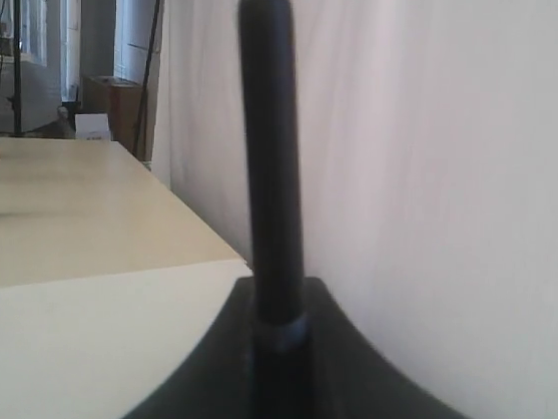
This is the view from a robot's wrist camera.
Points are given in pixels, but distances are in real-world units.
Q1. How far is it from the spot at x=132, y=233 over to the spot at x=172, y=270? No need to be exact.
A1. 0.26 m

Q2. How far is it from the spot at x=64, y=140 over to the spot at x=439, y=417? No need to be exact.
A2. 2.53 m

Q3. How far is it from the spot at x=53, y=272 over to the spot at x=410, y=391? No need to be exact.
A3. 1.15 m

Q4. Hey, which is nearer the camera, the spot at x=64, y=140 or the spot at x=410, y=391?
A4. The spot at x=410, y=391

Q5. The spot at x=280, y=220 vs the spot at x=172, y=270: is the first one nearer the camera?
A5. Yes

